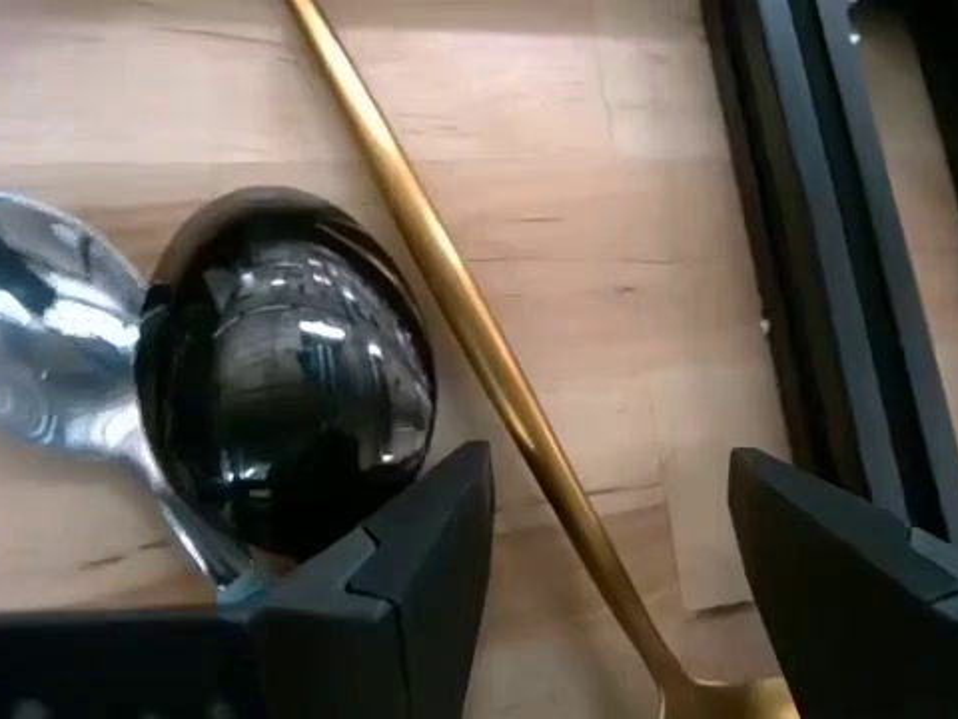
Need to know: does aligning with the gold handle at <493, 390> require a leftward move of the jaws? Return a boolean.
true

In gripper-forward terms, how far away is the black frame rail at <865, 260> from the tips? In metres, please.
0.021 m

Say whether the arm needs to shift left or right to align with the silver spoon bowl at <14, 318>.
left

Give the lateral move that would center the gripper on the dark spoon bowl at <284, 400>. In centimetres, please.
left 5.0 cm

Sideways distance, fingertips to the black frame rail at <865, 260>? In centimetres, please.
right 4.4 cm

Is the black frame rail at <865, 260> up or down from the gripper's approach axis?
up

